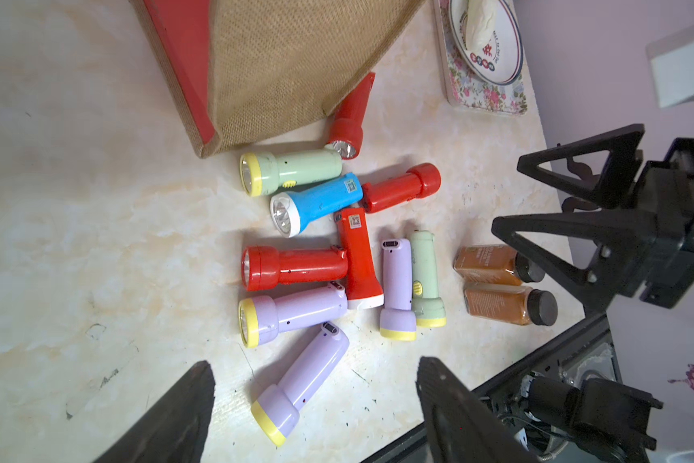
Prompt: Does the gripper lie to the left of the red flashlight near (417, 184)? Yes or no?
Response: yes

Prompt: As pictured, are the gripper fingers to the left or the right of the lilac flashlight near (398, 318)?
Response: left

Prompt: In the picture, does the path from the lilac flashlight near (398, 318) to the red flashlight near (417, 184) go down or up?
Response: up

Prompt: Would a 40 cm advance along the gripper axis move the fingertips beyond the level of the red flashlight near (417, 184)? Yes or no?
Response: yes

